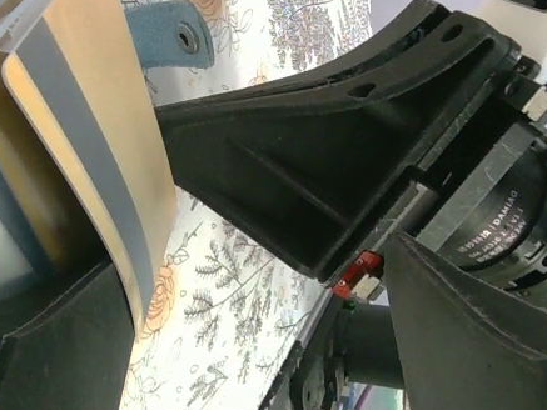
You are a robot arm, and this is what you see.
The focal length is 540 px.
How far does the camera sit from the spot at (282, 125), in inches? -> 6.9 in or so.
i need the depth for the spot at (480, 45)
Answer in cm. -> Maybe 16.4 cm.
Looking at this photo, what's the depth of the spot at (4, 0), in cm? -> The camera is 10.0 cm from the spot at (4, 0).
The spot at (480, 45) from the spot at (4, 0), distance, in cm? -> About 13.3 cm apart.
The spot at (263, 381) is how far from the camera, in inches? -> The depth is 12.5 in.
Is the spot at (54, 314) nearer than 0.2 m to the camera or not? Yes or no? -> Yes
